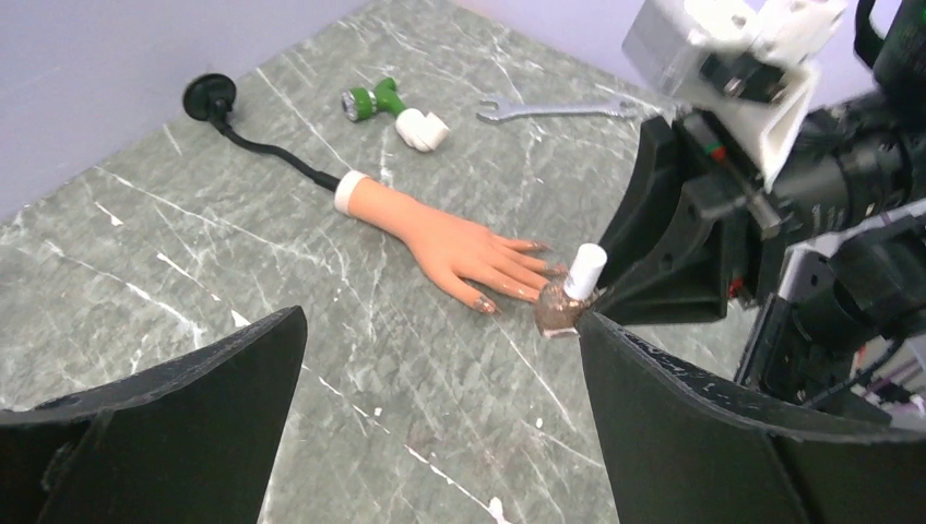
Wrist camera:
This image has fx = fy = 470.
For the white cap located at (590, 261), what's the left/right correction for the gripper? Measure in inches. right: 2.9 in
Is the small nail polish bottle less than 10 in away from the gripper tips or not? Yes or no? yes
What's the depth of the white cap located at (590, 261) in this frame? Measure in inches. 9.8 in
